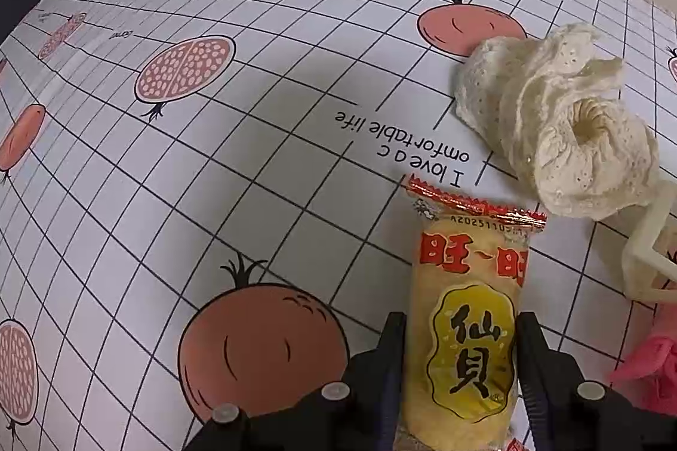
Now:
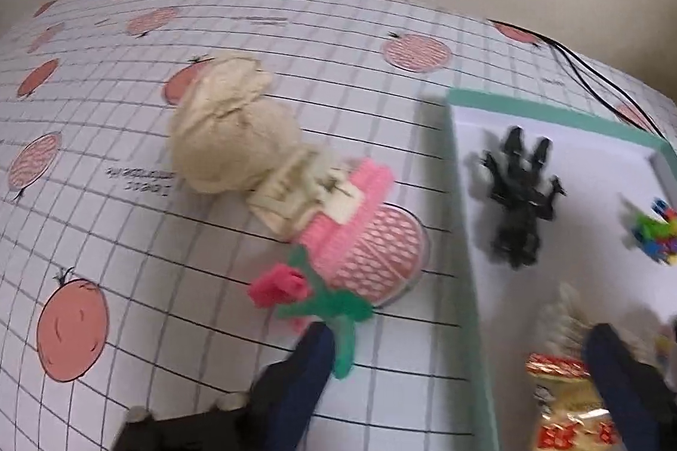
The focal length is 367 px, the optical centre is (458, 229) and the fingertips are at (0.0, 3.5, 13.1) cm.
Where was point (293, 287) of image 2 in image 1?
[674, 372]
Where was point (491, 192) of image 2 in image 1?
out of view
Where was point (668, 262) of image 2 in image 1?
out of view
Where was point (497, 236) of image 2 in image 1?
out of view
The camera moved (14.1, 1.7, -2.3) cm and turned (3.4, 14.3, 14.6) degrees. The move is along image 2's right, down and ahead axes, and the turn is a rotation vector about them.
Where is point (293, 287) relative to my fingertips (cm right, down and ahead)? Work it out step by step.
Same point in image 1: (674, 372)
Lens distortion: too large to triangulate
Depth ~ 15.5 cm
Right of the camera ~ -7.6 cm
Down from the camera ~ 2.6 cm
From the fingertips = (right, down, depth) - fingertips = (-7.6, 2.6, 15.5) - (0.0, 3.5, 13.1) = (-7.6, -0.9, 2.4) cm
Would closing now pinch that exact spot? no
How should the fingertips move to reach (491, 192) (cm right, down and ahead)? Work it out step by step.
Same point in image 1: out of view, so can't triangulate
Depth ~ 22.0 cm
Right of the camera = (x - centre x) * depth / focal length = (491 - 458) * 22.0 / 367 = 2.0 cm
Down from the camera = (y - centre y) * depth / focal length = (192 - 229) * 22.0 / 367 = -2.2 cm
From the fingertips = (right, down, depth) - fingertips = (2.0, -2.2, 22.0) - (0.0, 3.5, 13.1) = (2.0, -5.7, 8.9) cm
Would closing now pinch that exact spot? no
